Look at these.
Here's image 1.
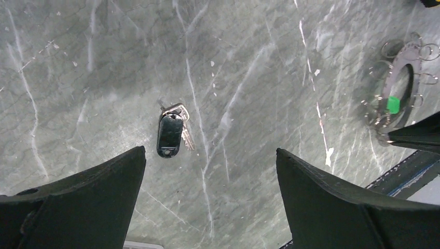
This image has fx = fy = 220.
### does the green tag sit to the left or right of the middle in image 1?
right

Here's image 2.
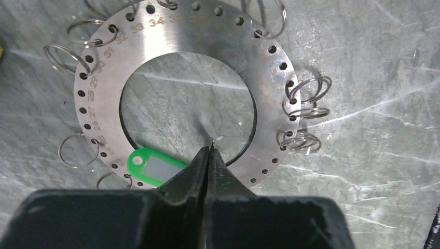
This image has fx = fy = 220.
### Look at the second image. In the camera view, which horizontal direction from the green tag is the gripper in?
right

